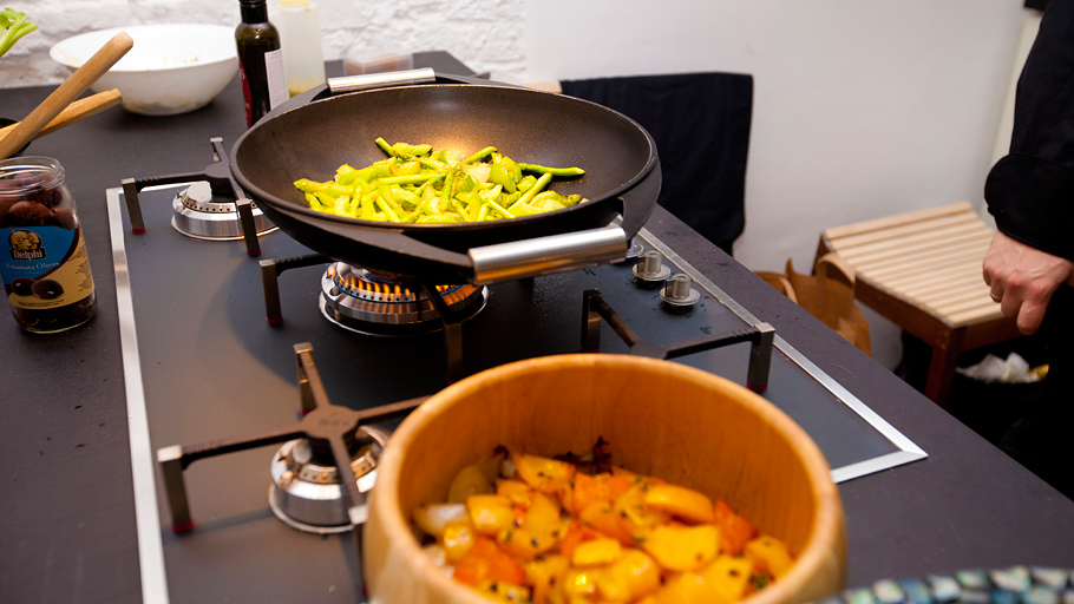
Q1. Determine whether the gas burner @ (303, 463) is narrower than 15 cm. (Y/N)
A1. N.

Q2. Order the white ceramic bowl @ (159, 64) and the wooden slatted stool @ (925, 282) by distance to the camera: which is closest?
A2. The white ceramic bowl.

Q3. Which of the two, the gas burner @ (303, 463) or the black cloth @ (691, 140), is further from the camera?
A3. The black cloth.

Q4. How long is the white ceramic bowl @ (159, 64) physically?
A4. 23 cm.

